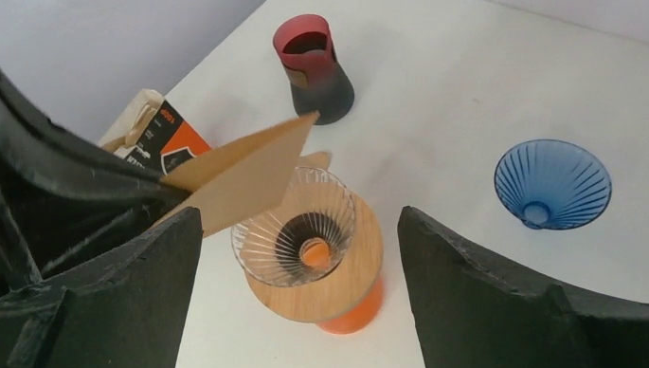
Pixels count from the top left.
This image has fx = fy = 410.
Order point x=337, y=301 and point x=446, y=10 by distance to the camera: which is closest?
Point x=337, y=301.
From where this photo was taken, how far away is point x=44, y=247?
15.6 cm.
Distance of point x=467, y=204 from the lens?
48.0 cm.
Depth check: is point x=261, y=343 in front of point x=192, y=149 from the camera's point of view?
Yes.
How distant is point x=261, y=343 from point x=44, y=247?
33.6 cm.
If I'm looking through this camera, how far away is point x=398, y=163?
52.6 cm.
